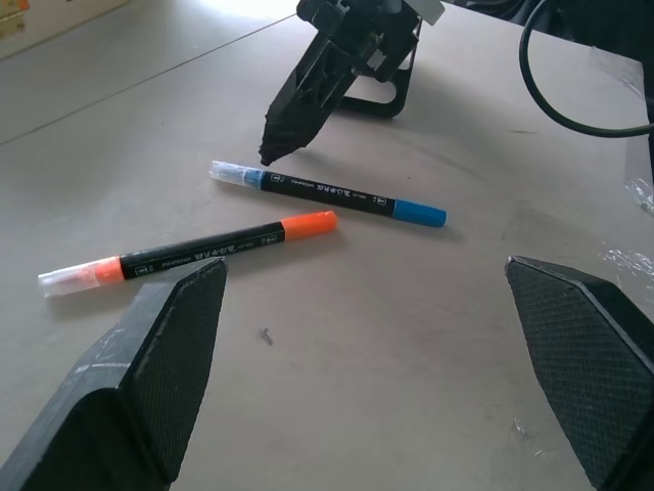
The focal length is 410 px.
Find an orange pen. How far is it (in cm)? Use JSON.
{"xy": [117, 268], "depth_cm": 18.0}
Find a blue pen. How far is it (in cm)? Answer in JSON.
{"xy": [403, 210], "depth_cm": 23.9}
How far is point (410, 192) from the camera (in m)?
0.260
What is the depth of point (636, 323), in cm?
6.3
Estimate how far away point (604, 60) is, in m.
0.489
